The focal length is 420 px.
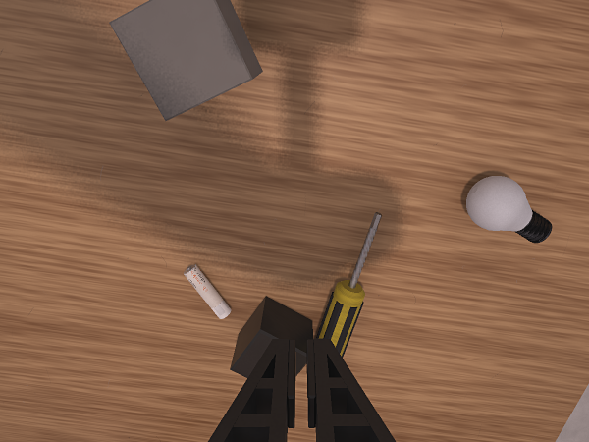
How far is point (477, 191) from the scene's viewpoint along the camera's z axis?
247 millimetres

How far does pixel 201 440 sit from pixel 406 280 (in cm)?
23.1

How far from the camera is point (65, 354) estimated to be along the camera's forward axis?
33.4 centimetres

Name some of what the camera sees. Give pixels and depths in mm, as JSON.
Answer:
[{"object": "battery", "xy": [207, 291], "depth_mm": 294}, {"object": "block", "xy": [187, 45], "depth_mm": 194}, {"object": "screwdriver", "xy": [347, 300], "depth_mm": 280}, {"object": "cube", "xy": [267, 328], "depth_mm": 274}, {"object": "bulb", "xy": [506, 209], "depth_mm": 237}]

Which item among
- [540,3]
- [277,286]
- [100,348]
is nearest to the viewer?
[540,3]

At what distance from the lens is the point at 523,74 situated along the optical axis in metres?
0.239

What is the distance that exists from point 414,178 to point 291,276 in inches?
4.28

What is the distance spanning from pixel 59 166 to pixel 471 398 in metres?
0.352

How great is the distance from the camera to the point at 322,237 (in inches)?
11.22

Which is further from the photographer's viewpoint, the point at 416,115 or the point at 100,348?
the point at 100,348

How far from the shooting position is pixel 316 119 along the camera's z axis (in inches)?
9.97

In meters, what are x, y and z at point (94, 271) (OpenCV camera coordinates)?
(-0.142, 0.036, 0.302)

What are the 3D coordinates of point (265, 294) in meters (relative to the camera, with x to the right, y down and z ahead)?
(-0.021, 0.053, 0.305)

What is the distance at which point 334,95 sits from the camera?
247 mm

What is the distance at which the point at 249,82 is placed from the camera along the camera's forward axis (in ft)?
0.807

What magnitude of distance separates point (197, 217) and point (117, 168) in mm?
59

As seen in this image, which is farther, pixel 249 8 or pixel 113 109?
pixel 113 109

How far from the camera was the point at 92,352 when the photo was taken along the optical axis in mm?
332
